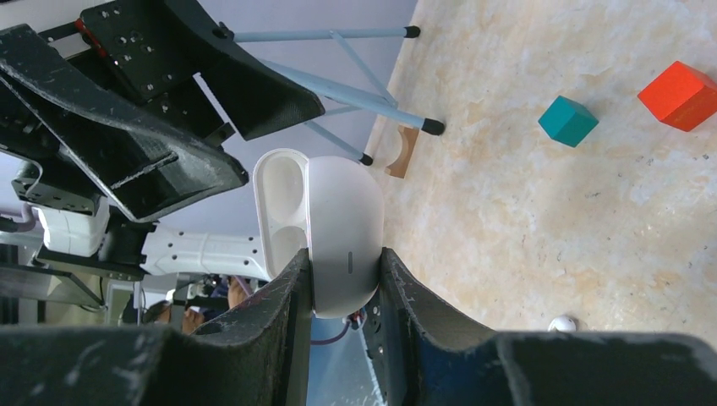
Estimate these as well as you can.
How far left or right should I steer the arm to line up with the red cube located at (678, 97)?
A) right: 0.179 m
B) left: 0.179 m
A
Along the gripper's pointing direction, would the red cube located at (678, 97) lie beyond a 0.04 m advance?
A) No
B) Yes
B
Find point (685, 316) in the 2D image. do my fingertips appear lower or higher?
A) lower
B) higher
B
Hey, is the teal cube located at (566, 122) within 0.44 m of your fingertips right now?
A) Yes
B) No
A
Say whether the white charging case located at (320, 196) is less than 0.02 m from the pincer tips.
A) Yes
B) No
B
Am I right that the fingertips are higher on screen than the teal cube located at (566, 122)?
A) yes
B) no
B
